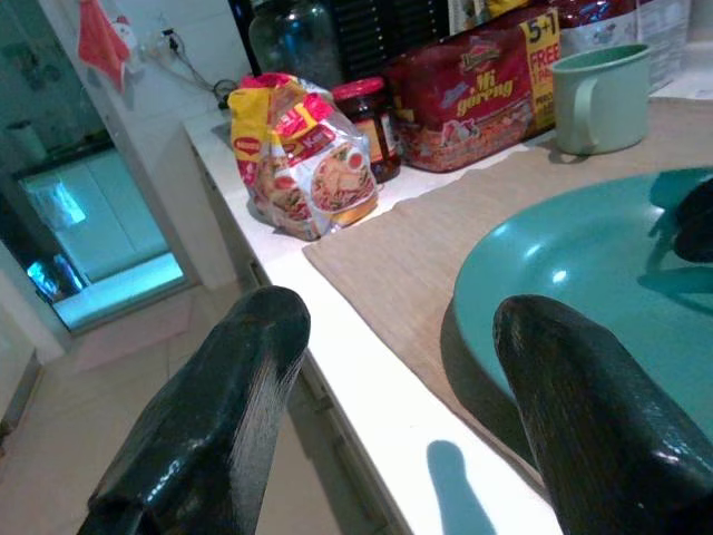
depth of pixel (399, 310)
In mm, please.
Approximately 294 mm

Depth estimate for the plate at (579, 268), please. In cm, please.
Approximately 25.6 cm

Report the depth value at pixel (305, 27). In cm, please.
Approximately 49.4 cm

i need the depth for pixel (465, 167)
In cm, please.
Approximately 48.8 cm

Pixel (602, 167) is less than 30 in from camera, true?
Yes

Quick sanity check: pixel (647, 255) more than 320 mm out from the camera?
No

